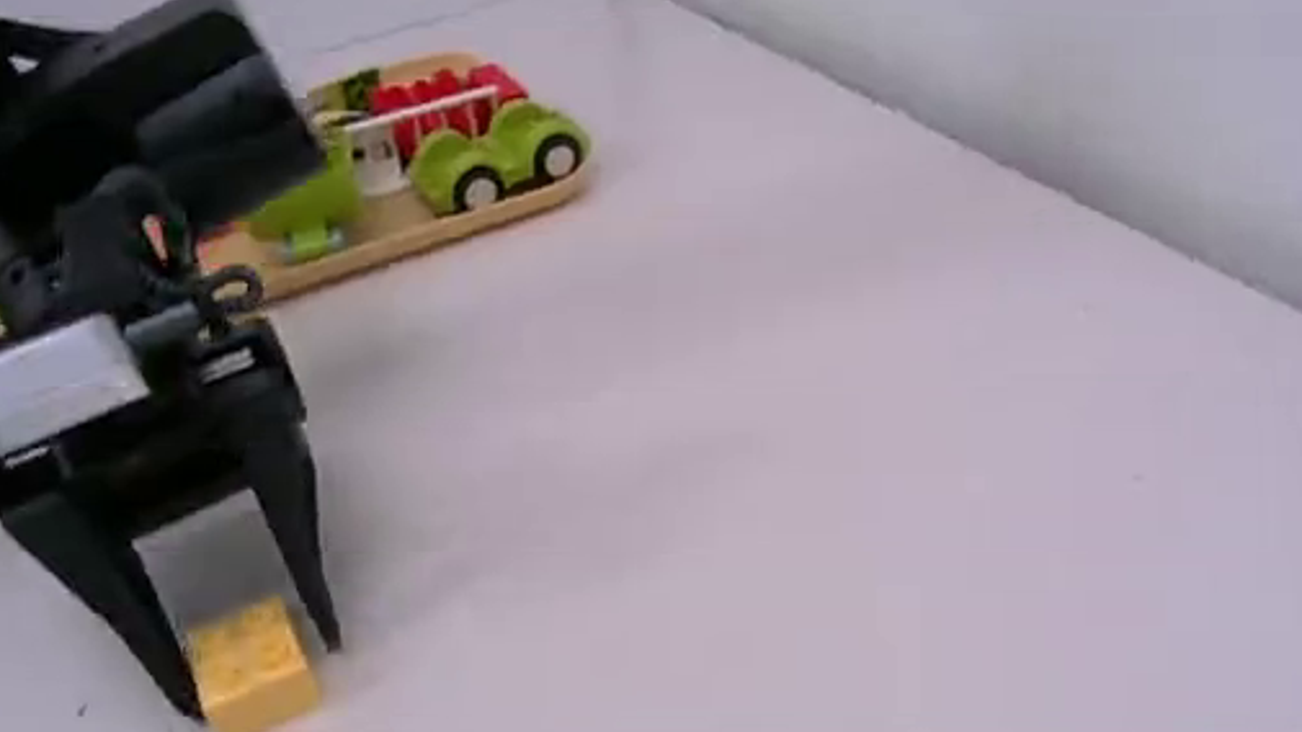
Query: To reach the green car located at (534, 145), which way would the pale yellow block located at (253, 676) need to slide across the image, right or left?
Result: right
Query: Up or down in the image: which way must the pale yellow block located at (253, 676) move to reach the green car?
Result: up
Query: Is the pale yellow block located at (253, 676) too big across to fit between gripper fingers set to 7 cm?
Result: no
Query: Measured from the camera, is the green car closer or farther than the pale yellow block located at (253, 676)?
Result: farther
